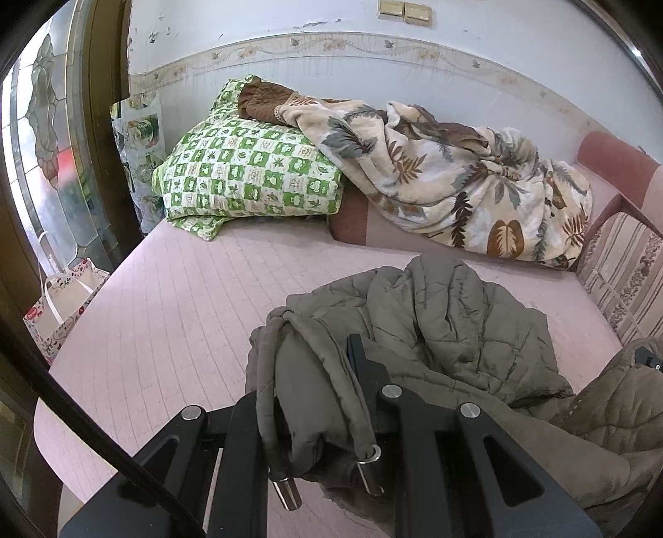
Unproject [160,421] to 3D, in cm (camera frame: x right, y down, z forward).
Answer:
(-24.0, 20.4, 25.7)

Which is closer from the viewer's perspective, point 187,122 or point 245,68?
point 245,68

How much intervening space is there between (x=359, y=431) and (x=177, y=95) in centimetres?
114.0

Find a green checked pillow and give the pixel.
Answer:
[245,166]

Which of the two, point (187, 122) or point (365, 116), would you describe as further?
point (187, 122)

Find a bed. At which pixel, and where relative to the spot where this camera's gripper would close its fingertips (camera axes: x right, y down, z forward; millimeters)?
(174, 298), offset (-315, 9, 318)

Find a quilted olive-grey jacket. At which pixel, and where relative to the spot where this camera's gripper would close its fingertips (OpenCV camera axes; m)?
(448, 327), offset (0.142, 0.026, 0.149)

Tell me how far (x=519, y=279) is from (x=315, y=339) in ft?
2.27

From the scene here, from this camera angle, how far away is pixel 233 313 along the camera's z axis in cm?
43.2

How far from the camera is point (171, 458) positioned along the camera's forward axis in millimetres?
50

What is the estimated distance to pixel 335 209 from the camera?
1.774ft

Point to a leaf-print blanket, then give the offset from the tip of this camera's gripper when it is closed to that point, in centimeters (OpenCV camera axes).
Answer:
(464, 174), offset (33.9, -29.3, 41.1)

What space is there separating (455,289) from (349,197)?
0.38 metres

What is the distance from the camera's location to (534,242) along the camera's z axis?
0.51 metres

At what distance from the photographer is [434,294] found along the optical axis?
31.2 cm

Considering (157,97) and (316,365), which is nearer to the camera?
(316,365)

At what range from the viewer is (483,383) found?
250 mm

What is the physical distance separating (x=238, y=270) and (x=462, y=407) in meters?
0.51

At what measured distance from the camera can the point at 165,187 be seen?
57.3 cm

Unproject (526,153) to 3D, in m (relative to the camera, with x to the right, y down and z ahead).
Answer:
(0.630, -0.396, 0.564)

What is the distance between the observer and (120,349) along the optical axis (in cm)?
33.5
